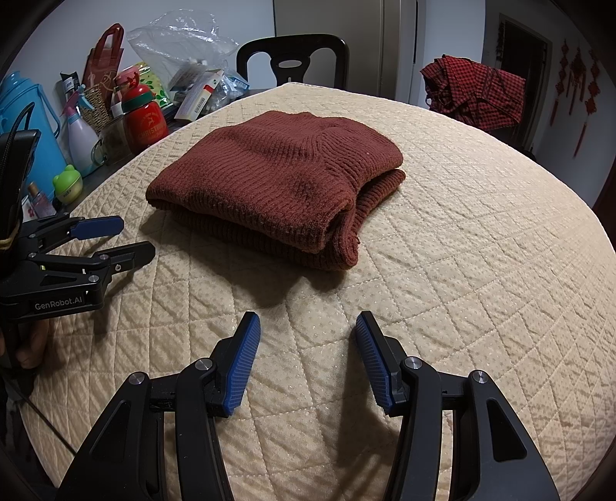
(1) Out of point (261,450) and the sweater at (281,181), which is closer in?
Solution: Point (261,450).
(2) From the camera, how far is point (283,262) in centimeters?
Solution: 14.9 centimetres.
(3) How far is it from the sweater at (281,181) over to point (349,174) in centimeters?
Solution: 4.1 centimetres.
